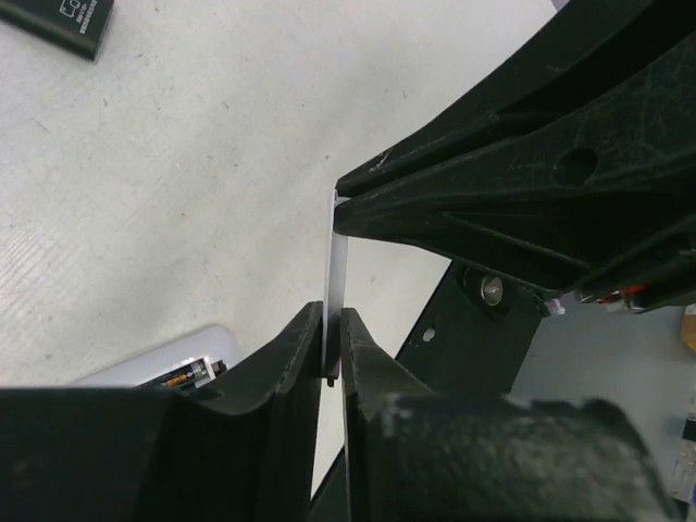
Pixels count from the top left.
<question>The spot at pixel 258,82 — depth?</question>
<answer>about 296 mm</answer>
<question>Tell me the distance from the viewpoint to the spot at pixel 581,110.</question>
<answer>about 87 mm</answer>
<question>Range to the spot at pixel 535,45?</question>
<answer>about 100 mm</answer>
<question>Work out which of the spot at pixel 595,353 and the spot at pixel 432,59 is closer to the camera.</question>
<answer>the spot at pixel 432,59</answer>
